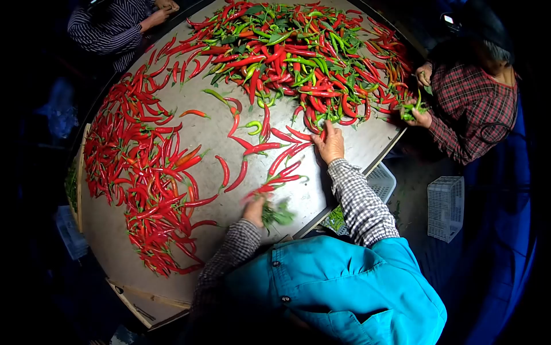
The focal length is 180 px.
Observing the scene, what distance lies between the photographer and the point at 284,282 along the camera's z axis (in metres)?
0.23

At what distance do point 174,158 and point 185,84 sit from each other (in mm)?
303

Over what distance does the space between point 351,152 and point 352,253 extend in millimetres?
404

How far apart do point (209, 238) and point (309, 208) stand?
360 millimetres

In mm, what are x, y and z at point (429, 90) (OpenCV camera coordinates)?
(555, -306, 403)

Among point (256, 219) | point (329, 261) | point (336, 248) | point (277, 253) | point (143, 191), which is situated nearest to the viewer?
point (329, 261)

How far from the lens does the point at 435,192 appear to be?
1.20m

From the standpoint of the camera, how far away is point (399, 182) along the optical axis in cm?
135.0

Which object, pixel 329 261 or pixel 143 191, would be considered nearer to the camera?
pixel 329 261

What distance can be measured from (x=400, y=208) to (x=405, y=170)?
0.39 meters

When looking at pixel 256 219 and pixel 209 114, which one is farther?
pixel 209 114

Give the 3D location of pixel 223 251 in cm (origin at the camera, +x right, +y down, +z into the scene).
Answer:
(-12.5, 17.9, 37.5)

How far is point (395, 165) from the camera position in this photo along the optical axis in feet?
4.61

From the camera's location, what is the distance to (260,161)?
0.57 meters

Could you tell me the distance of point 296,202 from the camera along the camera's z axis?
0.56m

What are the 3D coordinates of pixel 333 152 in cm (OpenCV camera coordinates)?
(15.7, -6.2, 47.1)

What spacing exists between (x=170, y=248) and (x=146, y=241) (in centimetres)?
10.3

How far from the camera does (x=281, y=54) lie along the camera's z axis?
0.46 m

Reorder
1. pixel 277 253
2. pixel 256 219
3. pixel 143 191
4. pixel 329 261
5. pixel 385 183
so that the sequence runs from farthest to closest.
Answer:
pixel 385 183, pixel 143 191, pixel 256 219, pixel 277 253, pixel 329 261

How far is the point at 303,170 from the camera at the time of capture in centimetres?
56.3

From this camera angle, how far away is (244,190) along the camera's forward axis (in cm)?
56.9

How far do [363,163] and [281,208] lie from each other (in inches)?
12.80

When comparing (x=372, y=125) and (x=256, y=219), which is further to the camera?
(x=372, y=125)
